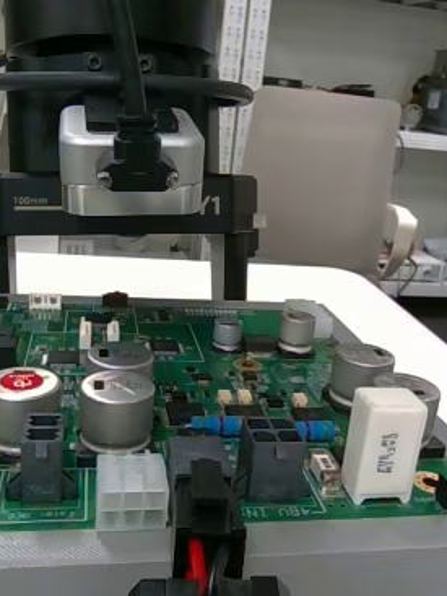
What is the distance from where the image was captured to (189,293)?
2.494 ft

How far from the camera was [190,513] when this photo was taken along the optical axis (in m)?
0.12

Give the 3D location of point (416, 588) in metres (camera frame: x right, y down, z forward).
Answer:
(0.042, 0.064, 0.137)

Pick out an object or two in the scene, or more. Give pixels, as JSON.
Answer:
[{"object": "harness wires", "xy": [197, 556]}]

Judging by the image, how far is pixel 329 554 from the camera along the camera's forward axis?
131mm

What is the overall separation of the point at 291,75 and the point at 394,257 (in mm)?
1583

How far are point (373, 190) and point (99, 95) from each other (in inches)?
69.88

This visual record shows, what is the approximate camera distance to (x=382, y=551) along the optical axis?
0.13 meters

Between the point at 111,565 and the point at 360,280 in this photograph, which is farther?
the point at 360,280

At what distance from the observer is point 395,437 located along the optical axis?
14.4 centimetres

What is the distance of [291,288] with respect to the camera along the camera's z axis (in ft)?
2.70

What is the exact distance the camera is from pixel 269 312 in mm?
269

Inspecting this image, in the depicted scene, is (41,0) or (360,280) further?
(360,280)

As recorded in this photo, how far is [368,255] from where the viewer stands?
1909 millimetres

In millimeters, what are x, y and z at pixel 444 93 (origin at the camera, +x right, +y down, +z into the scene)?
(1008, -935, 2910)

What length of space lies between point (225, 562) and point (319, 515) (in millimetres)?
38

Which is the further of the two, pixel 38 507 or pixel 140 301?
pixel 140 301

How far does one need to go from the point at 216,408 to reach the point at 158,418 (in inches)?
0.71
